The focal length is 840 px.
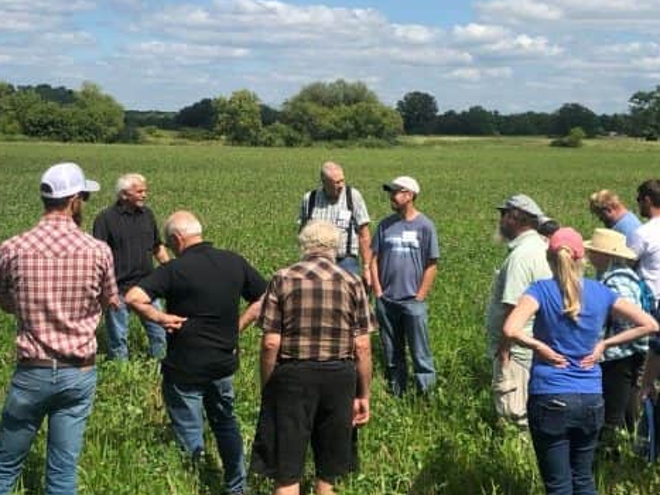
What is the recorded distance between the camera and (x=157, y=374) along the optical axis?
8.93 meters

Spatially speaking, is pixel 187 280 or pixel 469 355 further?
pixel 469 355

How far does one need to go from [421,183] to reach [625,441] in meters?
37.9

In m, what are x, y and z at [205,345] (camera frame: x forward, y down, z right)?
(5.84, 0.65, -0.84)

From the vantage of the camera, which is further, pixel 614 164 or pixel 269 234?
pixel 614 164

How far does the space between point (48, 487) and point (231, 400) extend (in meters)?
1.30

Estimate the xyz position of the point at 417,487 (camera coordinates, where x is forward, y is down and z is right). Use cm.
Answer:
(628, 169, 63)

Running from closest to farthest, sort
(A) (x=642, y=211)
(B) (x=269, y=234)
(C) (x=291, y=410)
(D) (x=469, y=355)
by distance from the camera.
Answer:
1. (C) (x=291, y=410)
2. (A) (x=642, y=211)
3. (D) (x=469, y=355)
4. (B) (x=269, y=234)

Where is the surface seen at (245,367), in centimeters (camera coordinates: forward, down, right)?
(916, 124, -89)

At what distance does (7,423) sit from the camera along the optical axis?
209 inches

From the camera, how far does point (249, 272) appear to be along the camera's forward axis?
5989 mm

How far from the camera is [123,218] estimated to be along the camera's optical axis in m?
8.75

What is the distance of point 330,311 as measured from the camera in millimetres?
5278

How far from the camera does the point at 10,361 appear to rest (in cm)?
939

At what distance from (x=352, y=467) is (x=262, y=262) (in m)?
11.5

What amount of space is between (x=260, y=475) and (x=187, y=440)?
65cm

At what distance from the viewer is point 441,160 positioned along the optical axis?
6861cm

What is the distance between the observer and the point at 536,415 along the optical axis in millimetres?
5360

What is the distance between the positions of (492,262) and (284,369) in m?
12.6

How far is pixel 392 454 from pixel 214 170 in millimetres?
44538

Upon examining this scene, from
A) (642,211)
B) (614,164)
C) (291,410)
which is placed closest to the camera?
(291,410)

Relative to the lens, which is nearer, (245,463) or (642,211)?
(245,463)

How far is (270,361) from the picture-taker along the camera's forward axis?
17.5 ft
